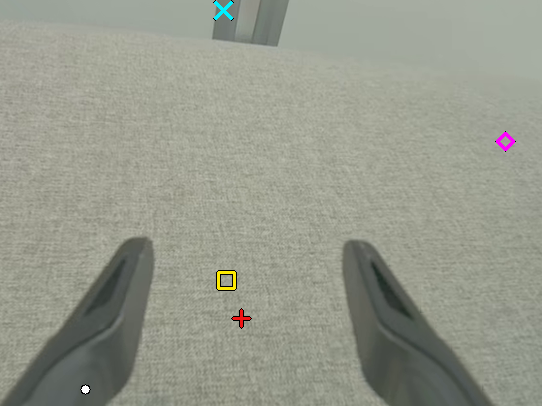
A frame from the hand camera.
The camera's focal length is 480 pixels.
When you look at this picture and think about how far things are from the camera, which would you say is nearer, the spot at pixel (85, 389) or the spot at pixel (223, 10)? spot at pixel (85, 389)
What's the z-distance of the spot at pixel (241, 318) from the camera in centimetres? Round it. 17
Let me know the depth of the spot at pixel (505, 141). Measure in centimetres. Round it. 32
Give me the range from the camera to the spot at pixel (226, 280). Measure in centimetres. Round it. 18
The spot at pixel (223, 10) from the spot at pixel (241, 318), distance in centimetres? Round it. 57
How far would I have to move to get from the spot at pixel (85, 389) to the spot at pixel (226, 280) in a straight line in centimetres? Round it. 11
